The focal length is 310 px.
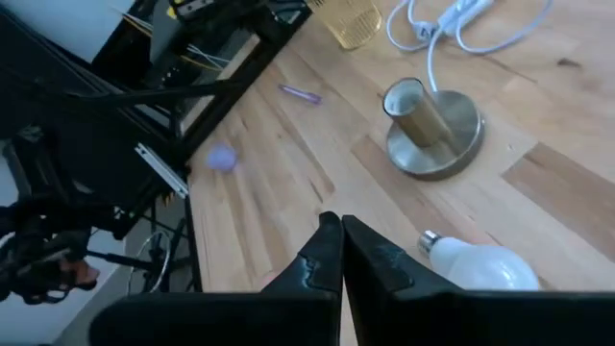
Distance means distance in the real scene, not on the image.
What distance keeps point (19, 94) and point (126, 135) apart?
17.2 centimetres

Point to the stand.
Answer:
[432,119]

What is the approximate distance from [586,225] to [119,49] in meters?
3.17

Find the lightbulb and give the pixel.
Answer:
(476,261)

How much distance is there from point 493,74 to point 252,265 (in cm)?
37.7

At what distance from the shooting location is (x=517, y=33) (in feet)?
1.06

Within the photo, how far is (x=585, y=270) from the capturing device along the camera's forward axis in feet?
0.70

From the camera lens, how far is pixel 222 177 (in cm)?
59.5

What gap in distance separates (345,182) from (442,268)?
0.17 m

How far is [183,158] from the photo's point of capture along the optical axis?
72.6 cm

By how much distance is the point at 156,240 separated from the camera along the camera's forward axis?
6.794ft

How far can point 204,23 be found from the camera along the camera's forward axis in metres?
0.44

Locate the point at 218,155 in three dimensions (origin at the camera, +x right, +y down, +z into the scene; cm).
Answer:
(-17.5, -3.6, 57.4)

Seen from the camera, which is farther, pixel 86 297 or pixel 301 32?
pixel 86 297

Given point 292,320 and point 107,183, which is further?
point 107,183

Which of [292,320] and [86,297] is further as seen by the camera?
[86,297]

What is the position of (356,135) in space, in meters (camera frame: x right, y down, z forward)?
(0.056, -0.053, 0.412)

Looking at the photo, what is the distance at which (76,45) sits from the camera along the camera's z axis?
2.46 metres

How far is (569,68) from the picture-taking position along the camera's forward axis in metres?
0.28
